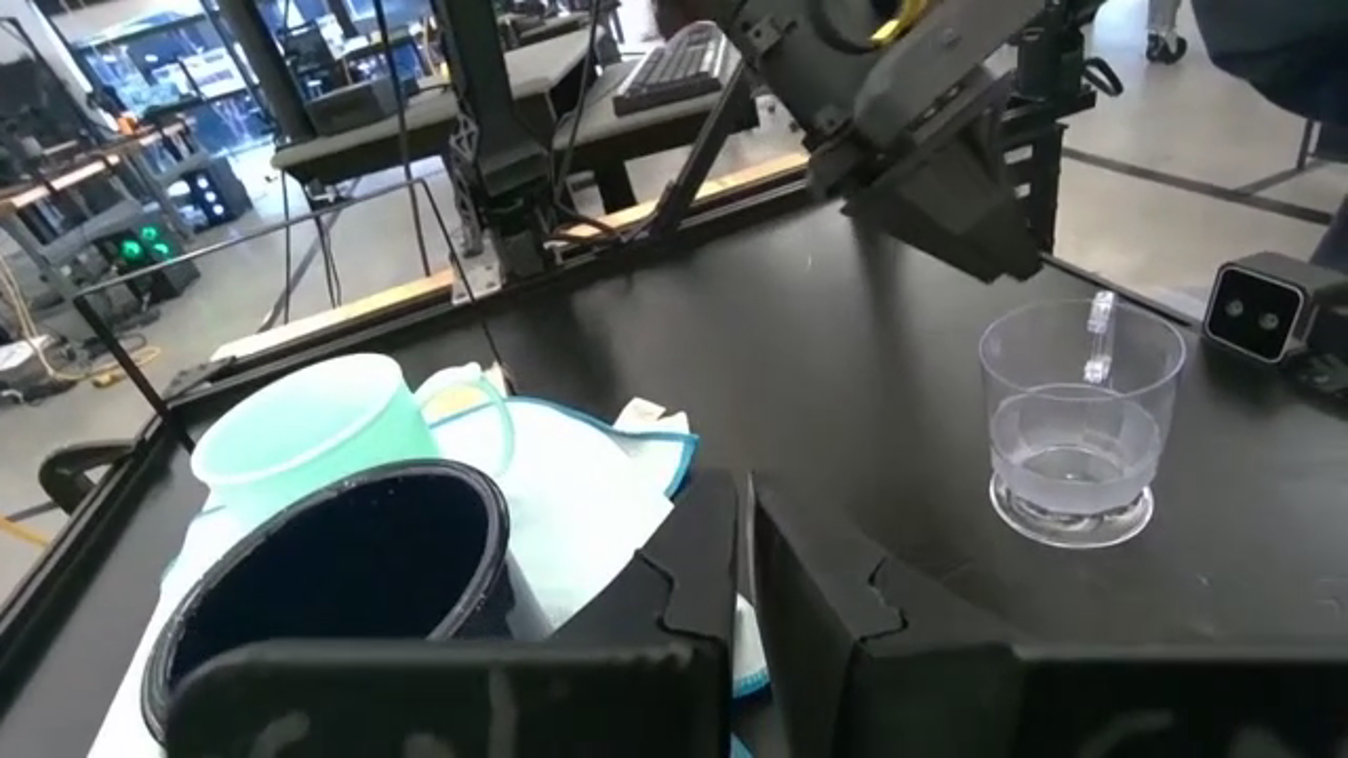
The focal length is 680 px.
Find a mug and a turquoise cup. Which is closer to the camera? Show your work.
Mug: pixel (375, 565), depth ≈ 23.9 cm
Turquoise cup: pixel (329, 424), depth ≈ 27.4 cm
Compare the depths: 23.9 < 27.4
Answer: mug
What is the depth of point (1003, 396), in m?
0.276
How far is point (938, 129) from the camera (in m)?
0.234
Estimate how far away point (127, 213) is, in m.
3.637
